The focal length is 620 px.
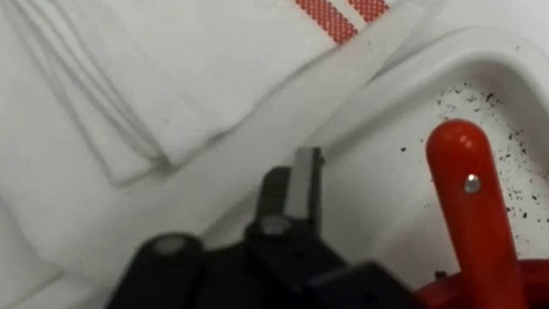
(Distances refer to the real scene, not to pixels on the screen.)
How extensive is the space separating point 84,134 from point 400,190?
0.390ft

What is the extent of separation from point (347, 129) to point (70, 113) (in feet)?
0.305

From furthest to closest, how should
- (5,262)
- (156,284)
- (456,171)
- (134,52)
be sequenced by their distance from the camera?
(5,262)
(134,52)
(456,171)
(156,284)

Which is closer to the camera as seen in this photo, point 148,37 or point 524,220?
point 148,37

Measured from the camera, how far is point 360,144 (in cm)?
24.6

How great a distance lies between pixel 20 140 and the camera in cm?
21.5

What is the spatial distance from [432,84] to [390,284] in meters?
0.148

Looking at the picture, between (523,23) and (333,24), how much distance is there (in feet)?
0.320

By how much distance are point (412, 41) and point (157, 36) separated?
10.2 centimetres

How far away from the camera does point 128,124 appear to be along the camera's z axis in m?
0.198

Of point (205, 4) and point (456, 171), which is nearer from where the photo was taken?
point (456, 171)

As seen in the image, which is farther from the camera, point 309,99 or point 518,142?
point 518,142

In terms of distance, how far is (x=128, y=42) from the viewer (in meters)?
0.208

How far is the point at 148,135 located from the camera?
7.68 inches

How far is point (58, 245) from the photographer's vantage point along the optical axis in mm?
207

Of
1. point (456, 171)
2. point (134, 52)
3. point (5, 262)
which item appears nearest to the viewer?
point (456, 171)

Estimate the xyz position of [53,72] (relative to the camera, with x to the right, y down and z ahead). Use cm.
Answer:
(-7.2, -2.7, 21.2)

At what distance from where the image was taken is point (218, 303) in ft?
0.380

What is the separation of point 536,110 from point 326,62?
0.083m

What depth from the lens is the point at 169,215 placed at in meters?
0.212

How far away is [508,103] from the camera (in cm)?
23.6

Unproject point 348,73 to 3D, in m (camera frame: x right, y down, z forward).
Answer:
(0.026, -0.028, 0.214)

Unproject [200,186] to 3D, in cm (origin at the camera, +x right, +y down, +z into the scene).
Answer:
(-2.4, 1.0, 21.1)
